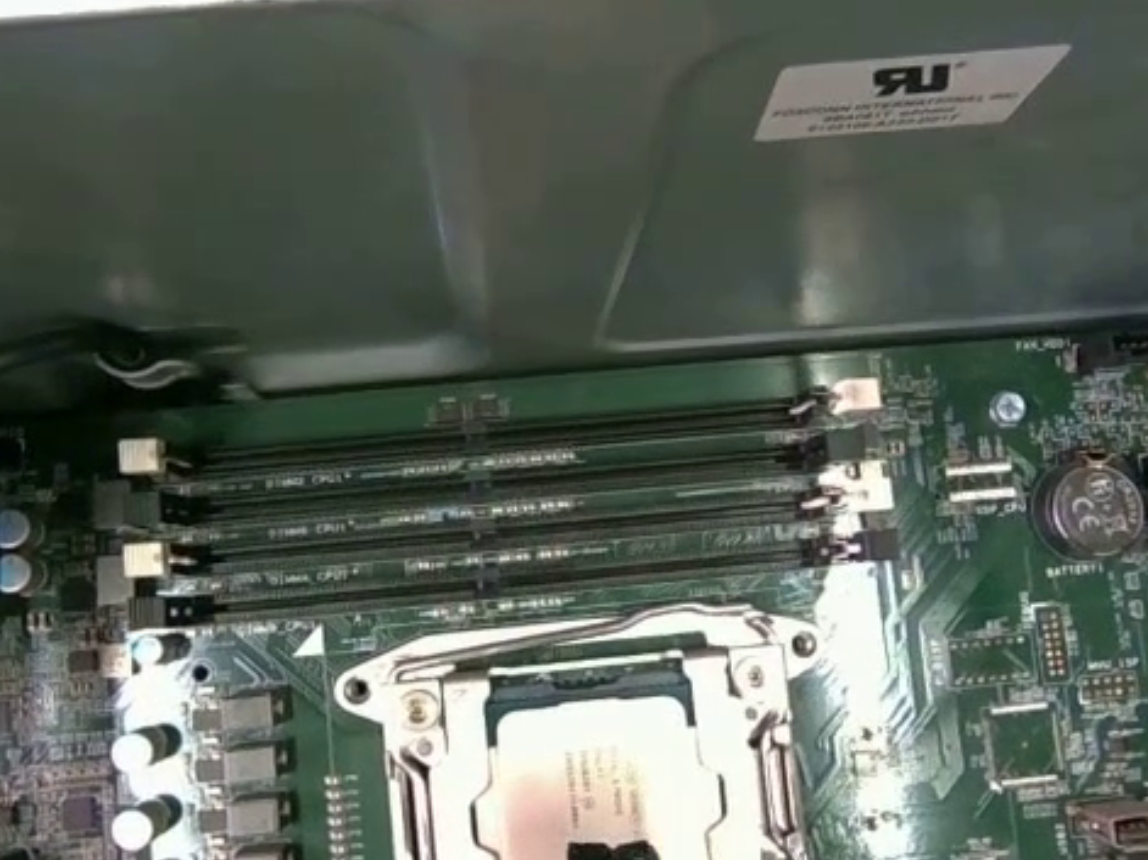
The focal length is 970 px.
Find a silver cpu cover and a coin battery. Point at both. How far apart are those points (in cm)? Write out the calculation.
Silver cpu cover: pixel (430, 788), depth ≈ 19.3 cm
Coin battery: pixel (1090, 503), depth ≈ 20.5 cm
Gap across the image ≈ 15.1 cm
Depth gap = 20.5 - 19.3 = 1.2 cm
Straight-line distance = √(gap across the image² + depth gap²) = √(15.1² + 1.2²) = 15.1 cm
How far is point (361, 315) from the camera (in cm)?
17.3
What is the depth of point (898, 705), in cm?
20.4
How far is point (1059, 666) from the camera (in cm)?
20.7
